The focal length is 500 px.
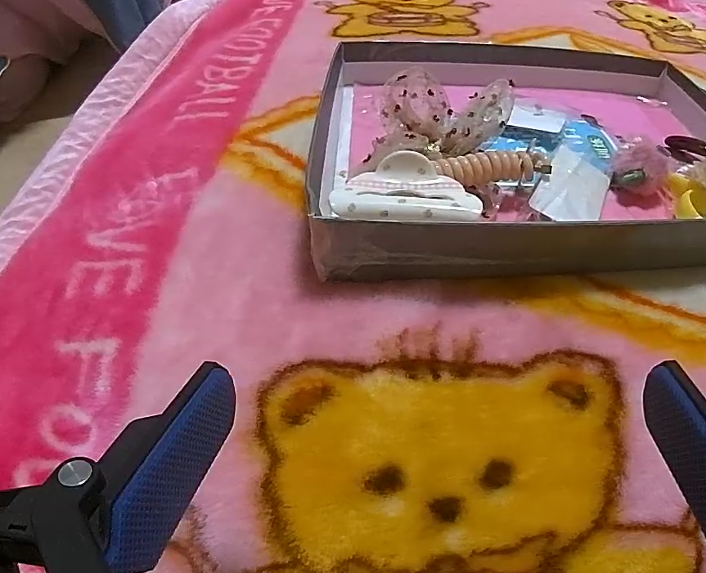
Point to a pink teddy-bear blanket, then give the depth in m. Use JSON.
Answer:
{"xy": [438, 488], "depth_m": 0.172}

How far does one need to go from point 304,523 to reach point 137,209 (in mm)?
225

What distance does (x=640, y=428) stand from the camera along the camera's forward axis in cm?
17.6

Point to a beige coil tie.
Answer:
(503, 165)

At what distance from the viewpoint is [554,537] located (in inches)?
6.06

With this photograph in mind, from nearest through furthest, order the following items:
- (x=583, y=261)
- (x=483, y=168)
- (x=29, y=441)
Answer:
(x=29, y=441), (x=583, y=261), (x=483, y=168)

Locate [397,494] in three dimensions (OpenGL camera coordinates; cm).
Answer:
(1.4, -7.6, -17.1)

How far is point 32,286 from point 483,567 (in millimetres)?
269

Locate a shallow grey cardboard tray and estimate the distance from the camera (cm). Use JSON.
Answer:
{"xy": [552, 247], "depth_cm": 22.6}

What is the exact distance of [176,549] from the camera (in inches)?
6.36

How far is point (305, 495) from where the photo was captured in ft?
0.568

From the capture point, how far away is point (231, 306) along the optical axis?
0.792 ft

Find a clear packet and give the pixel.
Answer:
(573,194)

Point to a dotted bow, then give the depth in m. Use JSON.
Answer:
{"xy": [446, 112], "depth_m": 0.294}

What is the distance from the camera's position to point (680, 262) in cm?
23.7

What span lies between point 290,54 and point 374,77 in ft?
0.369

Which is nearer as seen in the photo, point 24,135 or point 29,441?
point 29,441

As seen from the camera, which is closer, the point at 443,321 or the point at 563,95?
the point at 443,321

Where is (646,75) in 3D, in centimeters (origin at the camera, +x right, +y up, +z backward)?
(26.3, 19.0, -37.2)

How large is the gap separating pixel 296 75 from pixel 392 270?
261mm

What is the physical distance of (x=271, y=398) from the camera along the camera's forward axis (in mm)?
205

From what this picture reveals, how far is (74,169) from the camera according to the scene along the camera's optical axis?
338 millimetres
